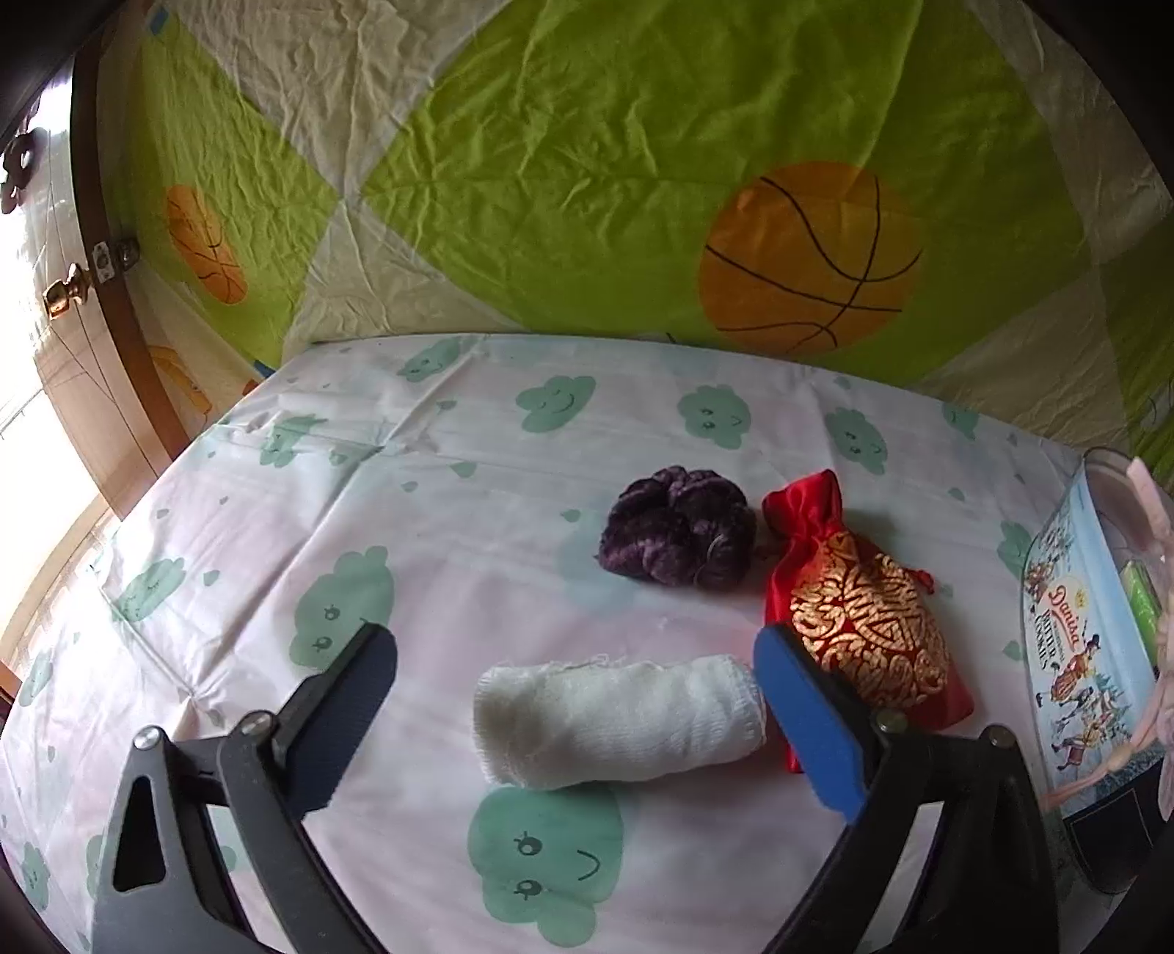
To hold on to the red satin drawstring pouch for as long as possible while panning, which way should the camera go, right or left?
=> right
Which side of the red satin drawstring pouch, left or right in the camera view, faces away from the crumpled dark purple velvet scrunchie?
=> right
